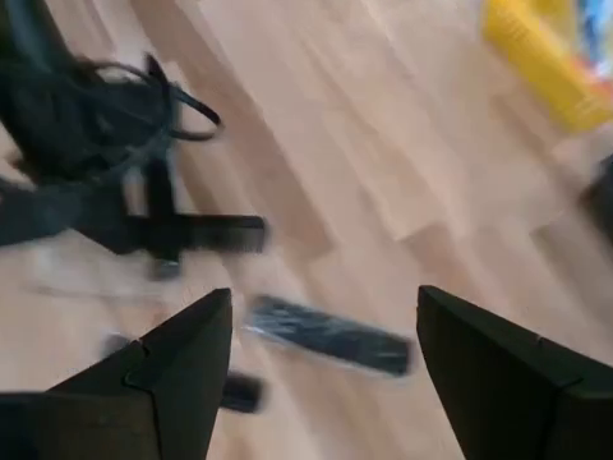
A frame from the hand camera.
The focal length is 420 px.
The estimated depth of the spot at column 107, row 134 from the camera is 25.7 centimetres.
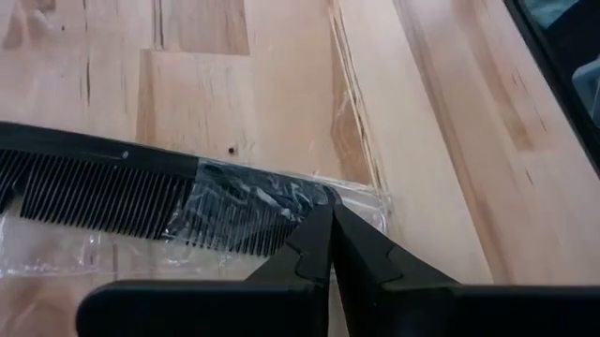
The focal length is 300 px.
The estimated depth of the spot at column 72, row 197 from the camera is 9.7 centimetres.
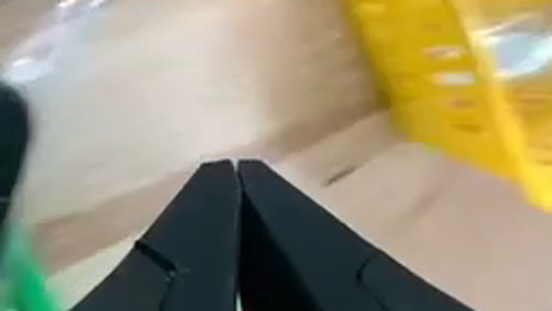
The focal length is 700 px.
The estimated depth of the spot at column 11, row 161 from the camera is 11.6 centimetres.
